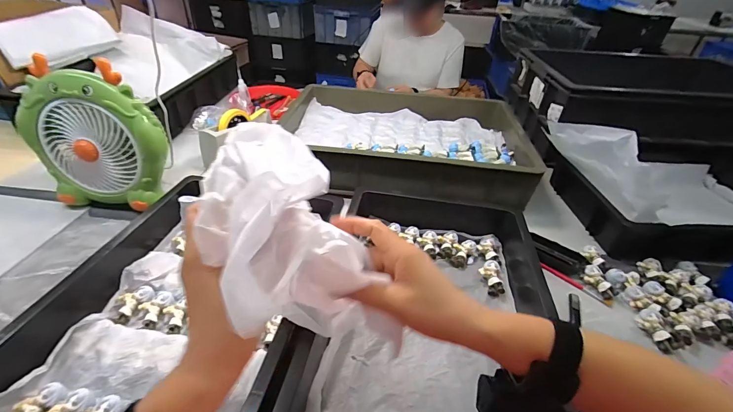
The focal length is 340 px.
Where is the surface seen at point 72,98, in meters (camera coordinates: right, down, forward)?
(-0.478, -0.175, 0.552)

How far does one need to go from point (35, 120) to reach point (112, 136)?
0.374 feet

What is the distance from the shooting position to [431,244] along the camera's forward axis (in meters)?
0.621

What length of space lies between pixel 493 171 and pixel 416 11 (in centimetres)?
70.7

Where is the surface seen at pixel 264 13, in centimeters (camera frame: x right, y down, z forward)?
(-60.2, -113.3, 199.8)

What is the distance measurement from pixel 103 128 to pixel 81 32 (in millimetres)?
613

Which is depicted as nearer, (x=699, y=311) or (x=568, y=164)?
(x=699, y=311)

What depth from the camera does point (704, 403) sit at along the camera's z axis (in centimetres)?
23.5

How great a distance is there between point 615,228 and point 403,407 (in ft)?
1.546

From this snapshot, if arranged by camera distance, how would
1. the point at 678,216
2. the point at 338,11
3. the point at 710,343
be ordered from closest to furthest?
the point at 710,343 < the point at 678,216 < the point at 338,11

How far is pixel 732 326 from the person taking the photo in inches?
18.48

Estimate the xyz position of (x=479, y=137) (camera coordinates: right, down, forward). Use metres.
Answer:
(0.290, -0.177, 0.874)

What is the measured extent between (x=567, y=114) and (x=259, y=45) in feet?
6.458

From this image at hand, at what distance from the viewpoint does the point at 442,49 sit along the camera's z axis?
116.9cm

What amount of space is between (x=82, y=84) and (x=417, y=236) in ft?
2.002

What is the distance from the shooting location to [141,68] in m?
1.135

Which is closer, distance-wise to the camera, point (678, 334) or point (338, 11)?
point (678, 334)

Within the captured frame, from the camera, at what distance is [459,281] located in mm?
575

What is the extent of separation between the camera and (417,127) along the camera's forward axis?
909mm

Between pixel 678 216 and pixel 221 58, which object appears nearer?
pixel 678 216

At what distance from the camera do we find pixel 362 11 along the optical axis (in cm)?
186.0

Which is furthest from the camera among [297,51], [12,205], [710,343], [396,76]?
[297,51]

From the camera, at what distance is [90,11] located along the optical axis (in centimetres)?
96.8
